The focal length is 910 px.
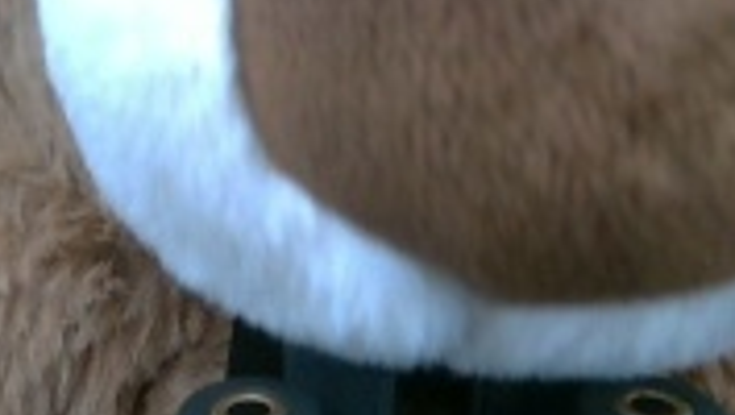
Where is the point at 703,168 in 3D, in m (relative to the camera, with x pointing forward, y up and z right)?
(0.063, 0.003, 0.023)

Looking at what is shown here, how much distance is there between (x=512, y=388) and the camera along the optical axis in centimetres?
8.0

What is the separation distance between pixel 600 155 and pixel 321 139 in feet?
0.064

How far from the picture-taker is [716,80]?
0.073 metres

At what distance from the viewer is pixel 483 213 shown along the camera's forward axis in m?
0.064

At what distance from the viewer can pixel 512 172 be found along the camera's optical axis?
63 mm

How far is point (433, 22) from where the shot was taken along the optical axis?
6.3 cm

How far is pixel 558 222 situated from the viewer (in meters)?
0.064

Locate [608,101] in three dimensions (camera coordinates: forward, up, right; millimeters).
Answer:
(62, 7, 16)

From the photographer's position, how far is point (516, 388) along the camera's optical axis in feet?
0.264

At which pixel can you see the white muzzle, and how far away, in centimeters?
(546,14), 6.2 centimeters

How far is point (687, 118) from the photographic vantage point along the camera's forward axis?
6.2cm
